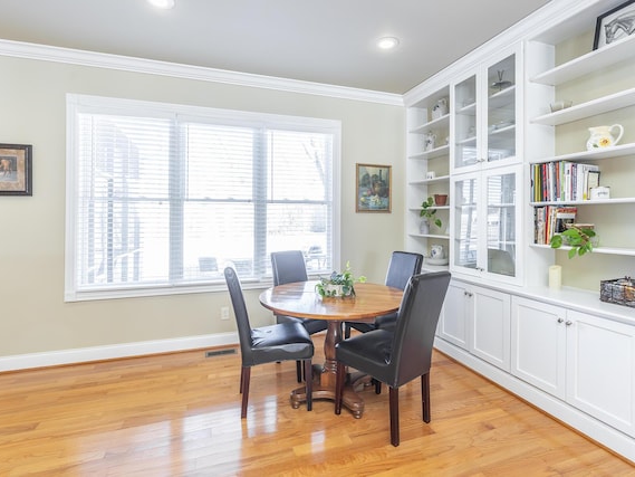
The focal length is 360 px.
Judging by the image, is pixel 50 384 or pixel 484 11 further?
pixel 50 384

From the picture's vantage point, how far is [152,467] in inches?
77.0

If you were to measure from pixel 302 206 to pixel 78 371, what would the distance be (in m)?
2.53

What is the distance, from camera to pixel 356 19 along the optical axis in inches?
103

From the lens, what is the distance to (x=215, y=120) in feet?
12.0

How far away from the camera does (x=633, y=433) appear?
1900 mm

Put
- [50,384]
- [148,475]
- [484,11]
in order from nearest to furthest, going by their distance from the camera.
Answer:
[148,475] < [484,11] < [50,384]

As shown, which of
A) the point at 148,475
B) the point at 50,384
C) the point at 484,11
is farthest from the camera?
the point at 50,384

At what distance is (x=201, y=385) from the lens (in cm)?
288

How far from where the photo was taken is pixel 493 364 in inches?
113

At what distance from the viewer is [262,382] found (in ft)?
9.52

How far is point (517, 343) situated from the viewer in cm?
262

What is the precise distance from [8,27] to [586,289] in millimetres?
4716

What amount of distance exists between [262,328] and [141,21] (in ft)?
8.00

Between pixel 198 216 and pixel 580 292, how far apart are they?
3.30 m

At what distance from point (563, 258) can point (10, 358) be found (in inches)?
180

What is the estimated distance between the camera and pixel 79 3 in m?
2.51

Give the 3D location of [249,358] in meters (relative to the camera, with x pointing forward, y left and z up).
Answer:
(2.35, 0.43, -0.77)

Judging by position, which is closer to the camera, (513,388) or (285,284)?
(513,388)

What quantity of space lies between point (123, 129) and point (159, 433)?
2.61 metres

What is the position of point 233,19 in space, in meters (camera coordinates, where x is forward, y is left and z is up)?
(2.67, 0.60, 1.59)

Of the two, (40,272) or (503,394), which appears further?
(40,272)

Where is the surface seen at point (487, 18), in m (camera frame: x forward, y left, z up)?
(2.57, -1.22, 1.58)
